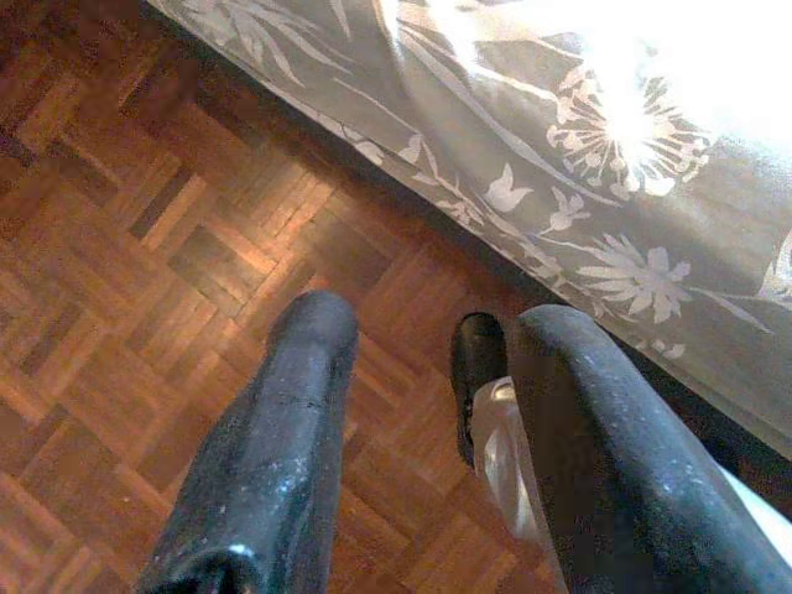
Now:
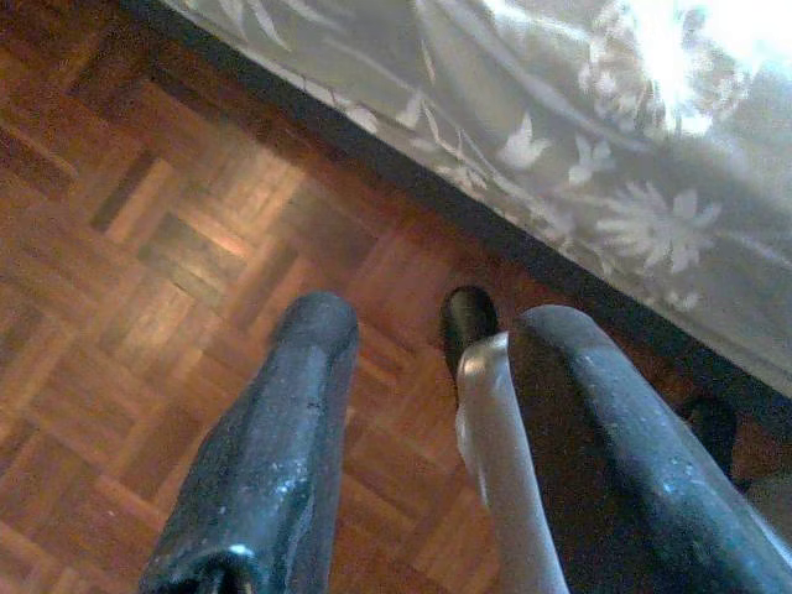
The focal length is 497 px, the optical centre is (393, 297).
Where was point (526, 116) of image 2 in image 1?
[507, 165]
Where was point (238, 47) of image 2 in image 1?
[261, 81]
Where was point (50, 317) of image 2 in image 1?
[87, 313]
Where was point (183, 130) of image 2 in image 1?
[219, 148]
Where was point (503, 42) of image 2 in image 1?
[478, 98]
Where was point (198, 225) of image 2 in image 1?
[225, 238]
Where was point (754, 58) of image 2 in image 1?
[715, 128]
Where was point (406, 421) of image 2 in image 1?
[407, 440]
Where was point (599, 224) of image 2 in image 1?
[585, 269]
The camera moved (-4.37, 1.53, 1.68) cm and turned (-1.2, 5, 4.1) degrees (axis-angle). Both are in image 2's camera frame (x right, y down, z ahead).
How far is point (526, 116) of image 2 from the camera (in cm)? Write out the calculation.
Match in image 1: (507, 165)
Lens distortion: small
Without the rotation = (507, 165) rotated by (1.2, -5, -4.1) degrees = (453, 150)
Parallax in x = 453 − 526 = -73 px
Pixels from centre = 453 − 393 = 60 px
Depth = (focal length × move right − pixels from centre × move ahead) ÷ parallax = (497 × (-4.37) − 60 × 1.68) ÷ (-73) = (-2171.89 − 100.8) ÷ (-73) = -2272.69 ÷ (-73) = 31.1 cm
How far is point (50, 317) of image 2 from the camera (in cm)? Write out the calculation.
Match in image 1: (87, 313)
Lens distortion: small
Without the rotation = (87, 313) rotated by (1.2, -5, -4.1) degrees = (26, 328)
Parallax in x = 26 − 50 = -24 px
Pixels from centre = 26 − 393 = -367 px
Depth = (focal length × move right − pixels from centre × move ahead) ÷ parallax = (497 × (-4.37) − (-367) × 1.68) ÷ (-24) = (-2171.89 − (-616.56)) ÷ (-24) = -1555.33 ÷ (-24) = 64.8 cm
